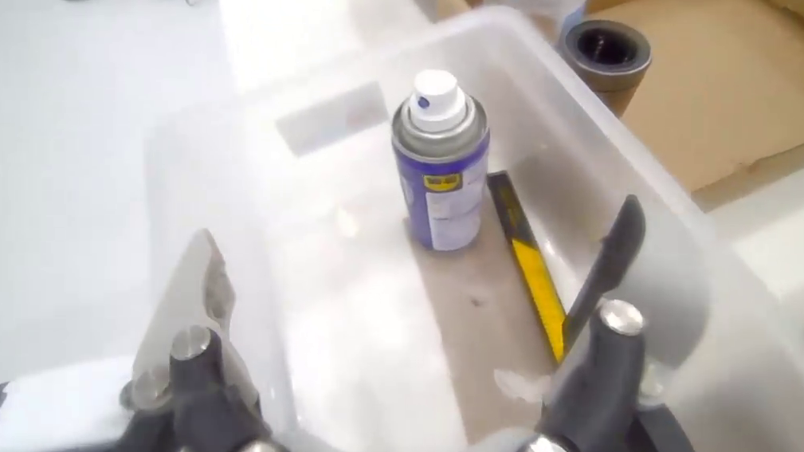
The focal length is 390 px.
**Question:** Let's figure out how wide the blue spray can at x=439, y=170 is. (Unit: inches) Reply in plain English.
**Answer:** In reality, the blue spray can at x=439, y=170 is 1.6 in wide.

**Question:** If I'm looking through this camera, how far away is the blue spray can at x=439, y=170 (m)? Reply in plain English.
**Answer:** The estimated depth of the blue spray can at x=439, y=170 from the camera is 0.165 m.

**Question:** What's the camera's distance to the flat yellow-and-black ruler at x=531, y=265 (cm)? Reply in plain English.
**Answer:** The flat yellow-and-black ruler at x=531, y=265 lies at roughly 22.1 cm from the camera.

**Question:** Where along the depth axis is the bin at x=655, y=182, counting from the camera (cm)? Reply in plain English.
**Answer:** From where the picture was taken, the bin at x=655, y=182 is about 14.0 cm away.

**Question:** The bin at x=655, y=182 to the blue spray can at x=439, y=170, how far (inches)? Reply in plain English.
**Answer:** The 3D distance between the bin at x=655, y=182 and the blue spray can at x=439, y=170 comes to 3.3 in.

